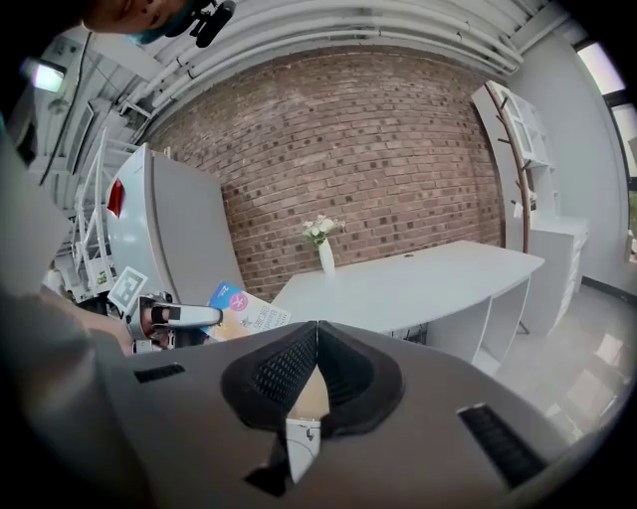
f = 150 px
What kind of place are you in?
I'm indoors, in a room with a brick wall and white furniture.

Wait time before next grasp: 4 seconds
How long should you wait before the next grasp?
4 seconds

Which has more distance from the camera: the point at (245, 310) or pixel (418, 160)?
Pixel (418, 160).

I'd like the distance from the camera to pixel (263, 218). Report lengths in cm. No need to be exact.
90 cm.

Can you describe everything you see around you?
I see a room with a brick wall, a white table with a vase of white flowers on it, and a large pale cabinet or fridge to the left. White shelving and a wooden coat stand are on the right, near a window. Someone is holding a device near a colourful printed booklet or packet, and part of a person's face shows at the top.

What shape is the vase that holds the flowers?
It is tall and slender.

